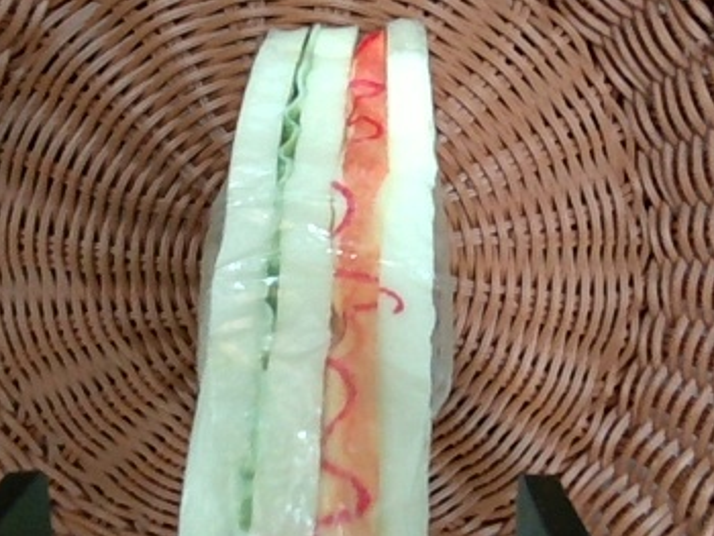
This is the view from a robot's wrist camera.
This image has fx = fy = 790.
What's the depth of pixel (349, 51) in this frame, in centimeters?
The camera is 20.2 centimeters from pixel (349, 51).

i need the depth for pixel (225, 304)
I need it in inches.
6.6 inches from the camera.

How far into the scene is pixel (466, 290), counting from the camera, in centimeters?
Maybe 24.7 centimeters.

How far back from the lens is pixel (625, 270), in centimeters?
It's about 25.1 centimeters away.

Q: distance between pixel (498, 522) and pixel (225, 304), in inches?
Around 5.9 inches.

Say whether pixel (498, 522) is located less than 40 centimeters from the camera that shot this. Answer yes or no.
Yes.

